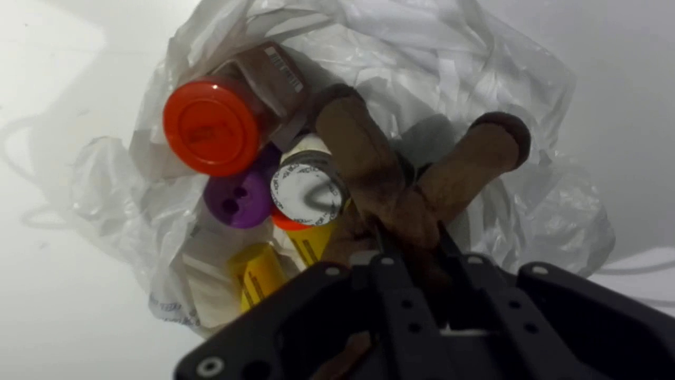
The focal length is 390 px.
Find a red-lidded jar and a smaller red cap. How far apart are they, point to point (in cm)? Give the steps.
Red-lidded jar: at (230, 107), depth ~ 17.1 cm
Smaller red cap: at (212, 132), depth ~ 17.8 cm
Gap across the image ~ 1.5 cm
Depth gap = 17.8 - 17.1 = 0.7 cm
Distance = sqrt(gap across the image**2 + depth gap**2) = sqrt(1.5**2 + 0.7**2) = 1.7 cm
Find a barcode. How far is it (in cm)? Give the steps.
Location: (277, 61)
Edges: (267, 48), (301, 90)
Span in pixels = sqrt((301 - 267)**2 + (90 - 48)**2) = 54 px
True span ~ 2.9 cm
Depth = focal length * true span / span in pixels = 390 * 2.9 / 54 = 20.9 cm
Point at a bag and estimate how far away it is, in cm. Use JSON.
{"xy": [439, 66], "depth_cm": 23.7}
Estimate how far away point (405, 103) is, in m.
0.253
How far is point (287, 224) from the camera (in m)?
0.257
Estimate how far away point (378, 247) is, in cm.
14.7
